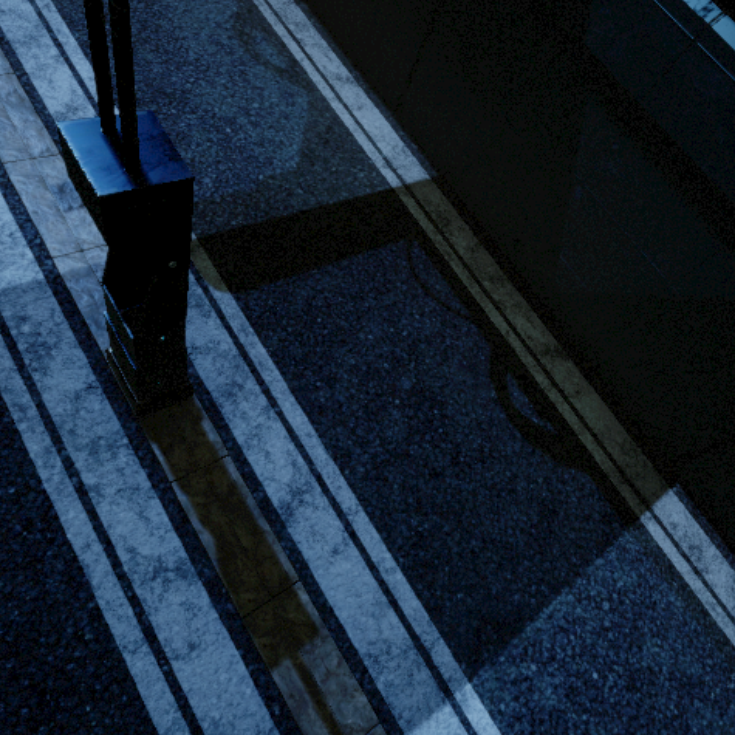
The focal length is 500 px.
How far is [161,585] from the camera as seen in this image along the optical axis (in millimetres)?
3689

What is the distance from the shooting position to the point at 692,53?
446 centimetres

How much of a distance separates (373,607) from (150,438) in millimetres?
2423

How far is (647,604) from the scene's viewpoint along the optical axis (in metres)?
5.13

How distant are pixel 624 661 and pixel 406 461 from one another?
9.28 feet

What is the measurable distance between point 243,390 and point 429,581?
2483mm

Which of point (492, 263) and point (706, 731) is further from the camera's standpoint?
point (492, 263)

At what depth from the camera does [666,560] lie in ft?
17.9

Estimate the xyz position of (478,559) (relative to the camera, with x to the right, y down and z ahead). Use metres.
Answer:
(1.07, 1.86, 4.71)

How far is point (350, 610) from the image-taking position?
4101mm

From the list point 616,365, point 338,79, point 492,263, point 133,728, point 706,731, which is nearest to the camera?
point 133,728

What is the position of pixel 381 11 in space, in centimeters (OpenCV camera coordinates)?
(17, -479, 708)

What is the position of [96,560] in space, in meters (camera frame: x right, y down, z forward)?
(-2.09, 1.49, 3.62)

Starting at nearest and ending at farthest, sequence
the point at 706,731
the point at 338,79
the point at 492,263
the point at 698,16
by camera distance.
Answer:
the point at 698,16, the point at 706,731, the point at 492,263, the point at 338,79

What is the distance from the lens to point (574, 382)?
6277mm

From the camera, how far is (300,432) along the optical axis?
4.71 meters

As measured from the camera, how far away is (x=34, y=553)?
11.5 feet

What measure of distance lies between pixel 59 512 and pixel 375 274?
406 centimetres

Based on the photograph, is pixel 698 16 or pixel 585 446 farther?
pixel 585 446

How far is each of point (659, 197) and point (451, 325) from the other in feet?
7.83

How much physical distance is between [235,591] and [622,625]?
384cm

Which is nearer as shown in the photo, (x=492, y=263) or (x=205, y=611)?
(x=205, y=611)

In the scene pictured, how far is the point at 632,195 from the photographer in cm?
539
